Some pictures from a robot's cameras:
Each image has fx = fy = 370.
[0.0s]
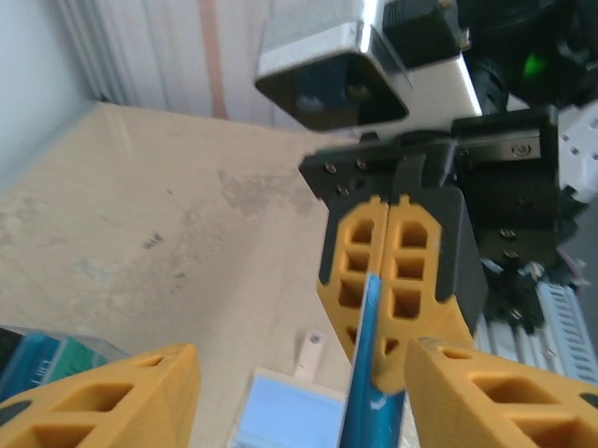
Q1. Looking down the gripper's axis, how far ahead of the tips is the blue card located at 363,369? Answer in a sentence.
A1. The remaining forward travel before the fingers are even with the blue card located at 363,369 is 0.6 inches.

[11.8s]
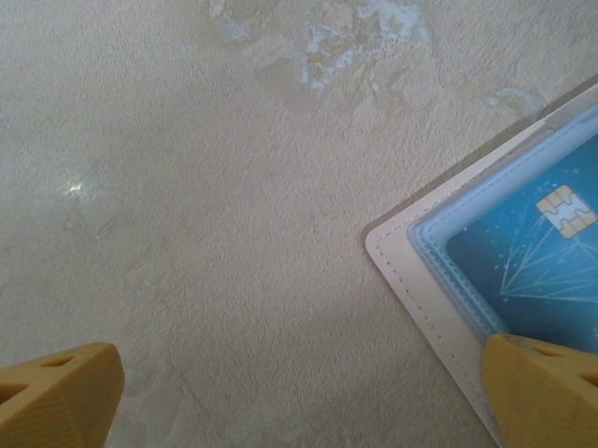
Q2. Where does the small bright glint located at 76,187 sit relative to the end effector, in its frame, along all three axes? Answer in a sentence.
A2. The end effector reaches the small bright glint located at 76,187 with its fingertips after moving 3.0 inches to the left, 1.1 inches up and 1.9 inches forward.

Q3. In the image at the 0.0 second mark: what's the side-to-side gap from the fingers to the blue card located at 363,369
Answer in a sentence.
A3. The horizontal offset in the image from the tool tip to the blue card located at 363,369 is 0.8 inches to the right.

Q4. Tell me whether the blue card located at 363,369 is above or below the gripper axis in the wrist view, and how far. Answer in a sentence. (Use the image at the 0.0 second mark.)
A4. Aligning the fingers with the blue card located at 363,369, as seen in the wrist camera, takes a vertical move of 0.9 inches down.

